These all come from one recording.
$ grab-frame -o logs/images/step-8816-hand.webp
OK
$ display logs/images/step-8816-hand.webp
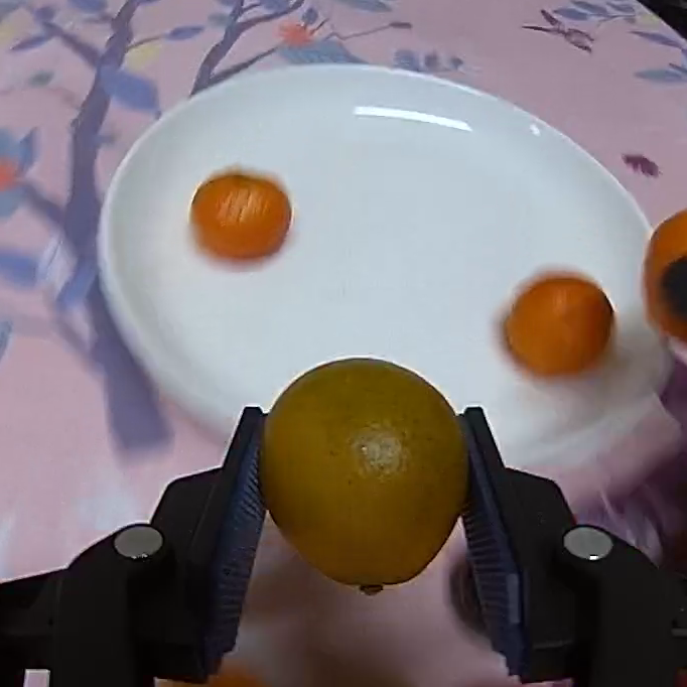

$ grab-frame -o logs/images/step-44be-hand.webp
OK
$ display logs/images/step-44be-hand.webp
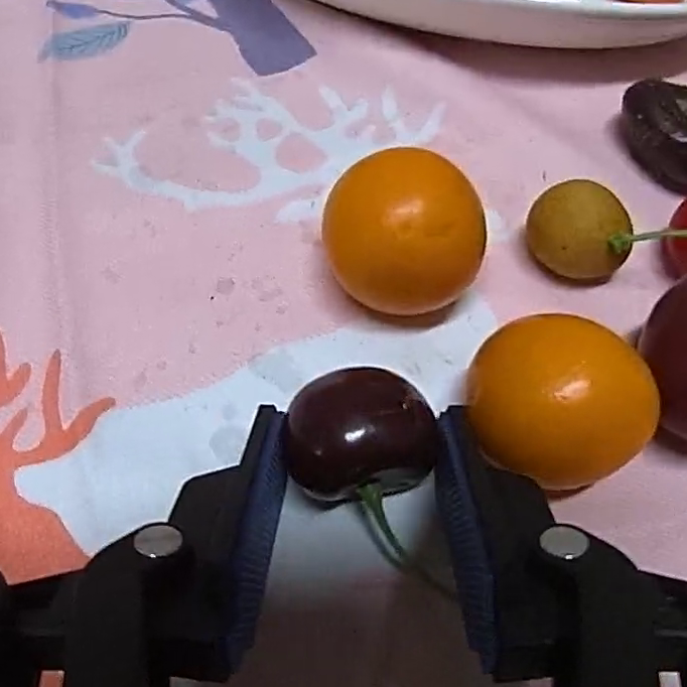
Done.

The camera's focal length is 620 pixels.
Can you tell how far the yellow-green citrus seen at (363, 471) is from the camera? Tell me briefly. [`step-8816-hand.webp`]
Roughly 10.2cm.
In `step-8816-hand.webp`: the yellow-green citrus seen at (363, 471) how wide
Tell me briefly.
roughly 4.1cm
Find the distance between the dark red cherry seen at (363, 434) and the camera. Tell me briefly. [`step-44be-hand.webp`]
Somewhere near 10.6cm.
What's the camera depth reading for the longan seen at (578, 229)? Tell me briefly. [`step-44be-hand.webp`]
14.2cm from the camera.
